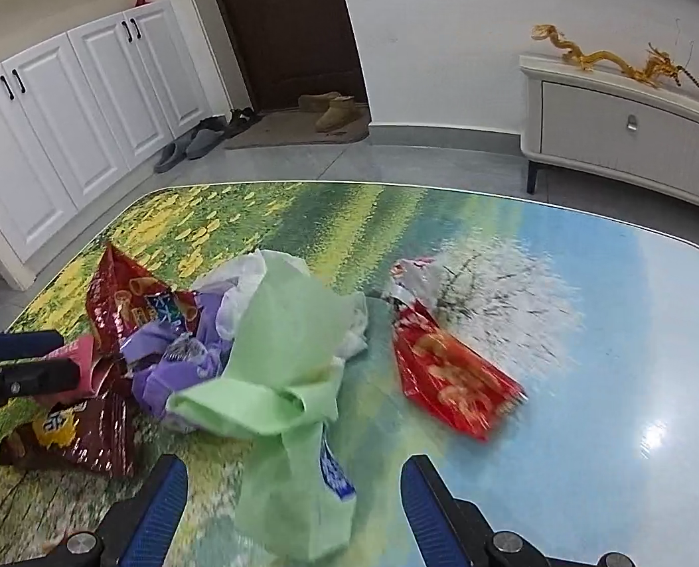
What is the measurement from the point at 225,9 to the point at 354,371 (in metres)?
2.537

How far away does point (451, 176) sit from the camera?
1.332m

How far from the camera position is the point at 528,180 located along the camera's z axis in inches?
46.76

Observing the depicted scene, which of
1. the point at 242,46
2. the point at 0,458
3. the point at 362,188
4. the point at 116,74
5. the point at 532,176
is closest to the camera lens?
the point at 0,458

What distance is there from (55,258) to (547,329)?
188.7 cm

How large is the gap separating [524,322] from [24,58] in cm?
195.3

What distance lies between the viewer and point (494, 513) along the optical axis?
5.20 inches

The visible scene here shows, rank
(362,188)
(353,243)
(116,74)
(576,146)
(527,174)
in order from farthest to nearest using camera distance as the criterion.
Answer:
(116,74) > (527,174) > (576,146) > (362,188) > (353,243)

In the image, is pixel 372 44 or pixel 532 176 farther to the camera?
pixel 372 44

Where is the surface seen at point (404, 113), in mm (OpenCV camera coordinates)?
(231, -682, 1521)

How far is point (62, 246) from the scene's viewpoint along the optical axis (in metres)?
1.500

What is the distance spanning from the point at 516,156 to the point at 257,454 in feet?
5.059

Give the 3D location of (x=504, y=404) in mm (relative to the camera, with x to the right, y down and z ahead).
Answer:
(66, 48, 158)

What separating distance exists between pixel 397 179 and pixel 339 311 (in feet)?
4.200

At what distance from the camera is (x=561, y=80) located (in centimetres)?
91.6

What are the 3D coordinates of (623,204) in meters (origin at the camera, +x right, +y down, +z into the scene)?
(0.887, -0.295, 1.092)

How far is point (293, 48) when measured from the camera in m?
2.035

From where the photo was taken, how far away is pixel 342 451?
0.537 feet

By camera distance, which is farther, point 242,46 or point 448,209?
point 242,46

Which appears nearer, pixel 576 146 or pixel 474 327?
pixel 474 327

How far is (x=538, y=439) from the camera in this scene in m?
0.153

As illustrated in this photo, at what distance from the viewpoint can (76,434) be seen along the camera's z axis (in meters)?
0.156

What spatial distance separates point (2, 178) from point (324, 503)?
5.863 feet
